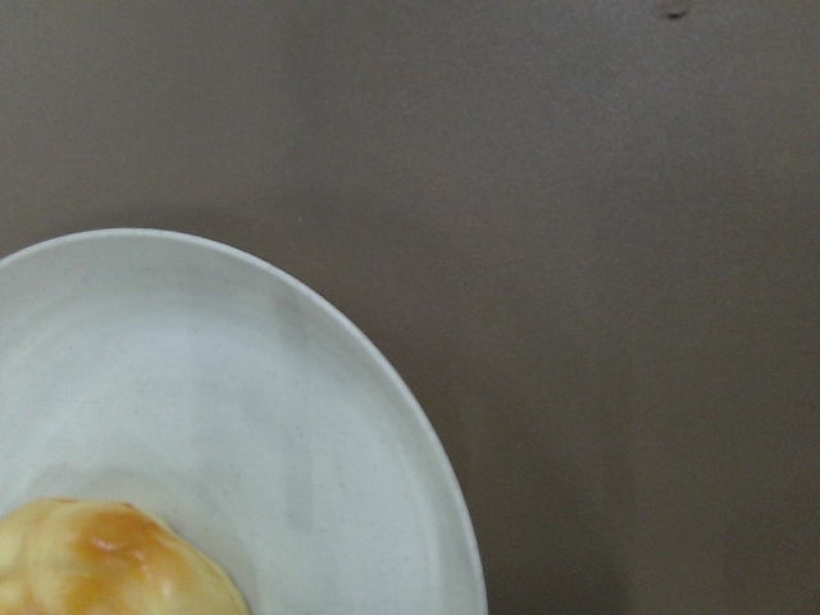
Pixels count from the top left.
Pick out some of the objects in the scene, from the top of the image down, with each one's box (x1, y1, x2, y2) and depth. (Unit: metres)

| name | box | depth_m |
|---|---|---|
| white plate | [0, 229, 487, 615] | 0.176 |
| golden brown bread bun | [0, 500, 249, 615] | 0.160 |

